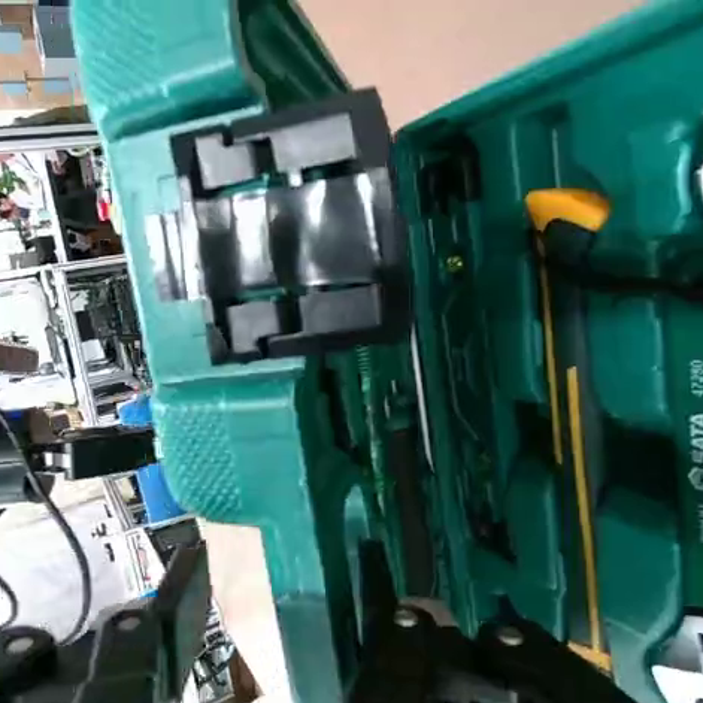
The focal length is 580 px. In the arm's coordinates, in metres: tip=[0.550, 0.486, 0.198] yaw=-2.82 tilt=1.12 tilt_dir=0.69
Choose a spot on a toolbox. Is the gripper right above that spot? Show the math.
Toolbox: pixel (481, 339)
Spot straight below the gripper: (673, 412)
Gap right in the image ≈ -0.110 m
Gap up in the image ≈ -0.011 m (measured parallel to the ground, though from here the point appears above the landing spot)
Image right, in the arm's axes = (cos(yaw), sin(yaw)) = (cos(-2.82), sin(-2.82)) = (-0.949, -0.316)
Image up, in the arm's axes = (-sin(yaw), cos(yaw)) = (0.316, -0.949)
Move = gap right * image right + gap up * image up = -0.110 * (-0.949, -0.316) + (-0.011) * (0.316, -0.949) = (0.101, 0.045) m
New position = tip + move = (0.550, 0.486) + (0.101, 0.045) = (0.651, 0.531) m
Length of the move = sqrt(0.101^2 + 0.045^2) = 0.111 m
Lined up (within 0.02 m)? 0.111 >= 0.02, so no
